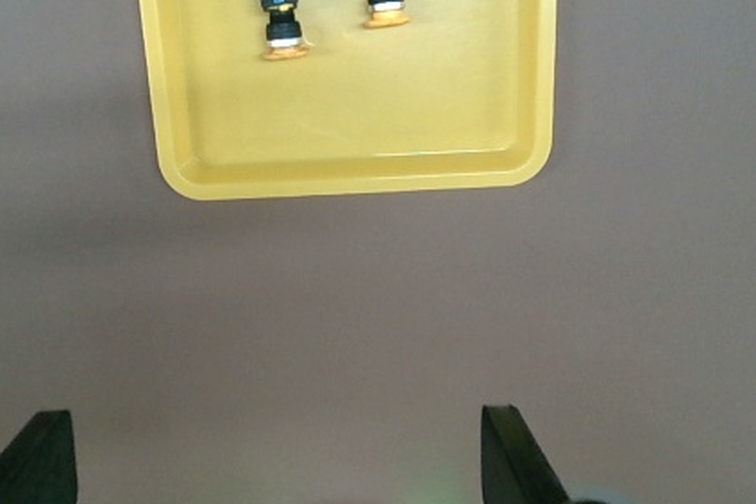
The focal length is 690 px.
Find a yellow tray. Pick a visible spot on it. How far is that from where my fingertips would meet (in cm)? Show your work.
Where the fingertips would meet: pixel (278, 421), depth ≈ 16.4 cm
Yellow tray: pixel (433, 102), depth ≈ 59.7 cm
Ahead = object depth − fingertip depth = 59.7 − 16.4 = 43.3 cm
Right of the fingertips ≈ 10.5 cm
Down from the fingertips ≈ -11.7 cm
Distance = √(ahead² + right² + down²) = √(43.3² + 10.5² + (-11.7)²) = 46.1 cm
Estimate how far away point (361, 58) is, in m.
0.59
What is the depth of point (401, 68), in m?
0.59
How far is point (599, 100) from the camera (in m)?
0.59
